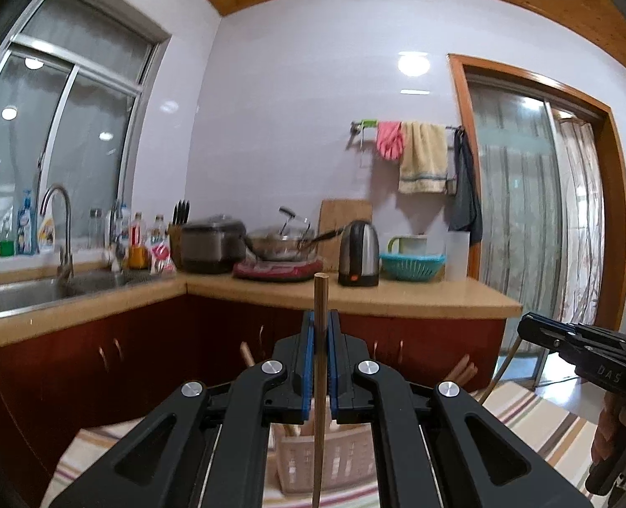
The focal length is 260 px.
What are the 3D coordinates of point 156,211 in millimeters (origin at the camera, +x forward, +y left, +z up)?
(1314, 935, 253)

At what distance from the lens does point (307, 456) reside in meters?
0.238

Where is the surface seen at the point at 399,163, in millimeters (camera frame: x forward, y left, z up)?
(1128, -412, 436)

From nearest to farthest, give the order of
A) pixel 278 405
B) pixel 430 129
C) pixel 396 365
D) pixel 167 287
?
pixel 278 405 → pixel 396 365 → pixel 167 287 → pixel 430 129

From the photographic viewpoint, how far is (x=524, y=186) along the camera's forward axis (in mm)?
1143

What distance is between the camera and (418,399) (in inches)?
2.63

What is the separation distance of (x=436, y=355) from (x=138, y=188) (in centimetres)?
158.3

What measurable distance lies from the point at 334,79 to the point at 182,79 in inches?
41.25

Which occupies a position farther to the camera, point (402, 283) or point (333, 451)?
point (402, 283)

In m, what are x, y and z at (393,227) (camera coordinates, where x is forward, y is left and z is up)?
(1.209, -0.392, 0.129)

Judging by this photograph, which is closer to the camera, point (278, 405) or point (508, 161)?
point (278, 405)

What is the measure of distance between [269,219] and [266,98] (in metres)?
0.767

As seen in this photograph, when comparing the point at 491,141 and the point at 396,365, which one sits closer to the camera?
the point at 396,365

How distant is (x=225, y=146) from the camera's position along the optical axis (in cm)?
144.4

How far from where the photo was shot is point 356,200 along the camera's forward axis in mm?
1232

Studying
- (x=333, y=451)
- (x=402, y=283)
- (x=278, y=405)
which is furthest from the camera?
(x=402, y=283)

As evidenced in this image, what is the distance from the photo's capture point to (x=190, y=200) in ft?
5.024

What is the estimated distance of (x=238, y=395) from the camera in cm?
6.3

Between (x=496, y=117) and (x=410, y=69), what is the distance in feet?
2.122

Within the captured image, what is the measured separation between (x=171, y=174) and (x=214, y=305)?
1.044 m

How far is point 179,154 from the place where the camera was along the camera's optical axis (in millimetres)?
1447

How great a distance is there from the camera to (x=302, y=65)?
127.8 centimetres

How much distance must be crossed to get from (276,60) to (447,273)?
1.607m
